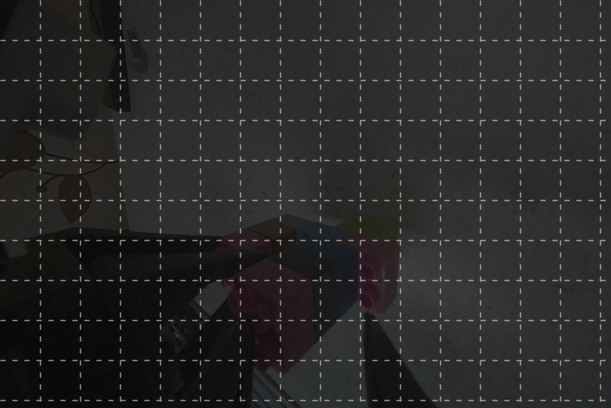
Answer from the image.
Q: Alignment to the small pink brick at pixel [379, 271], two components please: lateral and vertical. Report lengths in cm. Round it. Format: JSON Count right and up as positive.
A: {"right_cm": 4, "up_cm": 0}
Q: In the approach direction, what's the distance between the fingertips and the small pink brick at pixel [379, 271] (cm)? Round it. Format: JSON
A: {"result_cm": 3}
